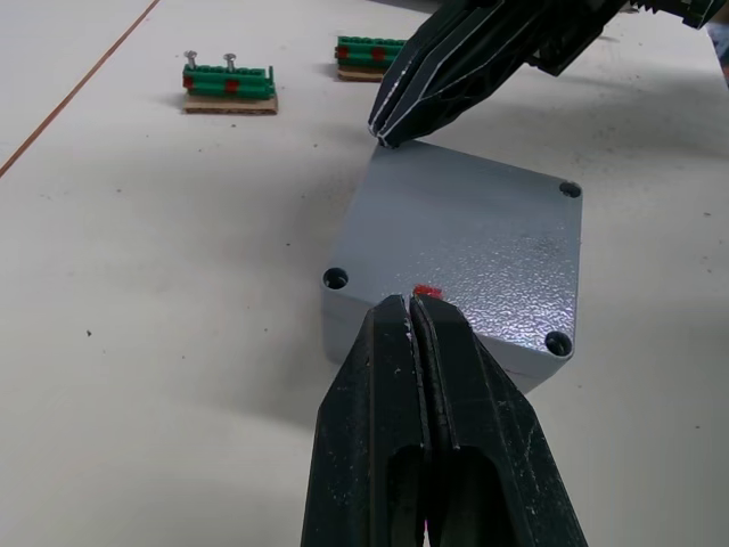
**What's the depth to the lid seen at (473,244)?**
Its depth is about 14.2 centimetres.

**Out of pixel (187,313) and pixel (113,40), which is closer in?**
I'd say pixel (187,313).

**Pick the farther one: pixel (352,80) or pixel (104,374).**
My answer is pixel (352,80).

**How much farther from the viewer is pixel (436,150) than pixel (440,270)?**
It's 2.4 centimetres farther away.

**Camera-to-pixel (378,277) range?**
The depth is 12.7 centimetres.

